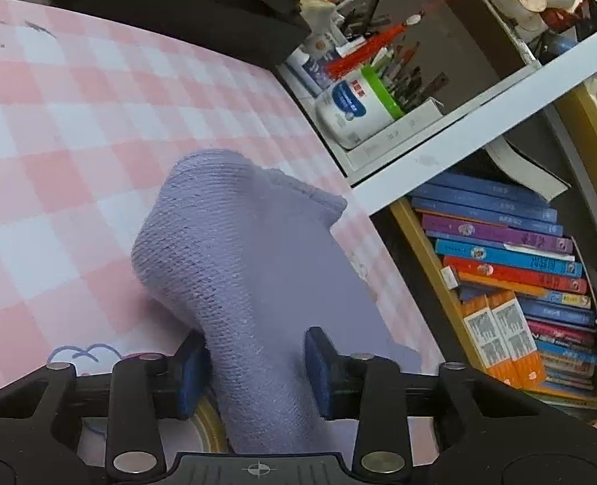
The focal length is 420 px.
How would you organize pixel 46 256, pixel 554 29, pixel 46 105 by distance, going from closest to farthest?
pixel 46 256, pixel 46 105, pixel 554 29

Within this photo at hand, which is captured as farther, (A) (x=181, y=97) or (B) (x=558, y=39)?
(B) (x=558, y=39)

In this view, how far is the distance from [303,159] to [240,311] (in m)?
0.315

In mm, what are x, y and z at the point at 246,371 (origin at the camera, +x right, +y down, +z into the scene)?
(-14, 36, 114)

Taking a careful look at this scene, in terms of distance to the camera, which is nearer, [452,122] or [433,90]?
[452,122]

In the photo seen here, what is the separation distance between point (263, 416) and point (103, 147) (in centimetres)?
13.4

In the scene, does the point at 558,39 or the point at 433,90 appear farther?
the point at 433,90

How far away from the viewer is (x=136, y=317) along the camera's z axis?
14.6 cm

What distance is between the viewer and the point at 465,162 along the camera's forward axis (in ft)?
1.828

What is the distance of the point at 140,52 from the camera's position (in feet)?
0.793

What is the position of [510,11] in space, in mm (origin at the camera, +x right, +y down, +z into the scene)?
(270, -283, 421)

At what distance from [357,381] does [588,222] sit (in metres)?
0.650

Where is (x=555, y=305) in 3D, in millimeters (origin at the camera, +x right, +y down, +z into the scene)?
(389, 95, 549)

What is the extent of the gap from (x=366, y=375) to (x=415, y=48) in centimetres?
68.5

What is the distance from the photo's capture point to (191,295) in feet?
0.377

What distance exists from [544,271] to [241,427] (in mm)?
572

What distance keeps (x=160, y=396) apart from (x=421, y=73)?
69.1cm

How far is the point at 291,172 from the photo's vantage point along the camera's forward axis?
36.3 centimetres

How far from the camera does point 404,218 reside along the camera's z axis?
0.523 meters

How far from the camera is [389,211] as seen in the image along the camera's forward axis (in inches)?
21.90

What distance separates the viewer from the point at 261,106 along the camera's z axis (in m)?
0.388

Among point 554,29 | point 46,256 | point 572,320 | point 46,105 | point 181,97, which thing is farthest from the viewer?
point 572,320

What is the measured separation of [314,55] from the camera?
0.610 m
